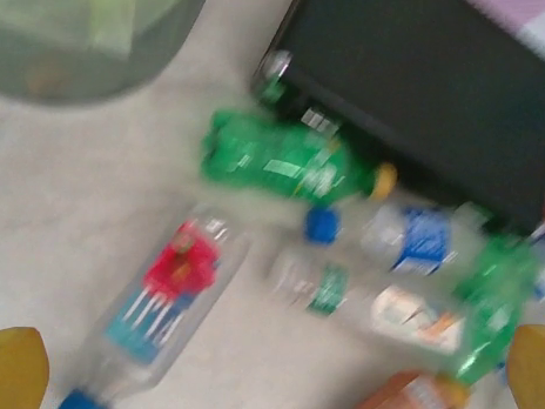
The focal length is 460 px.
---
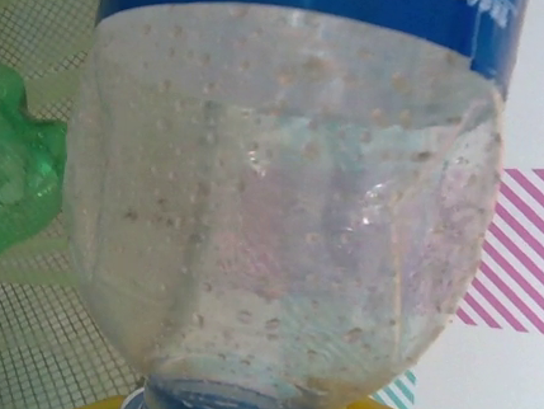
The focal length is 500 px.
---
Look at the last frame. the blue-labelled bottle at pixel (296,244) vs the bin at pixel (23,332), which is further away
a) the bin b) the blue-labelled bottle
a
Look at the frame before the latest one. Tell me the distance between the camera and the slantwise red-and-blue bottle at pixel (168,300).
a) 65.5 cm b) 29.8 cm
b
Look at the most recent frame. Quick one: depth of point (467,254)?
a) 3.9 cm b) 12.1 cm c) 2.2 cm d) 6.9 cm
d
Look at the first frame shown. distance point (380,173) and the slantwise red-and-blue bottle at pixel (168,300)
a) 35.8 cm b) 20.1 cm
b
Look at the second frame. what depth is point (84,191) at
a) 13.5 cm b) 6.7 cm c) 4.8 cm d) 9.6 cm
b
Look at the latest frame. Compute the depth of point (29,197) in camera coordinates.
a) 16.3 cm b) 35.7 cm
a
